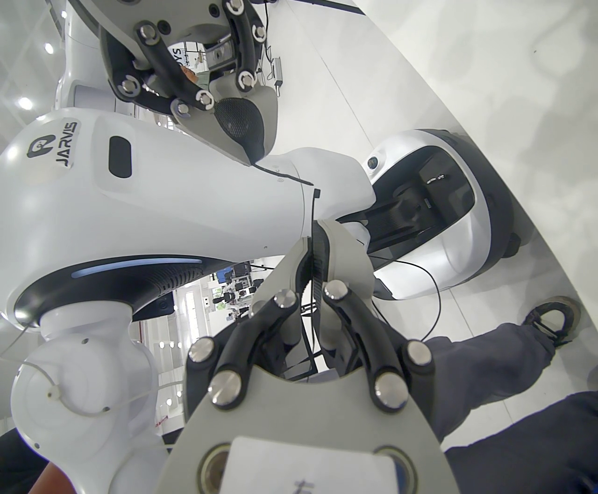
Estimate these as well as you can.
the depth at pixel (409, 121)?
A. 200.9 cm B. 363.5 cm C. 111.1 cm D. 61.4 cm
C

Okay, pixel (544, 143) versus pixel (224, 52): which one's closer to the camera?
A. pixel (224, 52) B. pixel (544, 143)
A

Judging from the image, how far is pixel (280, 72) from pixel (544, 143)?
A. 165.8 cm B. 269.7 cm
B

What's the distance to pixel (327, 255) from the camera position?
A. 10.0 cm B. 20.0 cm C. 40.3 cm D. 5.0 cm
A

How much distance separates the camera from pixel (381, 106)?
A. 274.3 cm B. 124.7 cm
B

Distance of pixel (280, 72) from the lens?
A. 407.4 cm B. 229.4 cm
B

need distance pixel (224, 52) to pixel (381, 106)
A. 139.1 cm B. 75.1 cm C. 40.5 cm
A

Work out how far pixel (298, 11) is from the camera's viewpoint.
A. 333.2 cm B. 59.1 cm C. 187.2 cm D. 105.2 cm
C

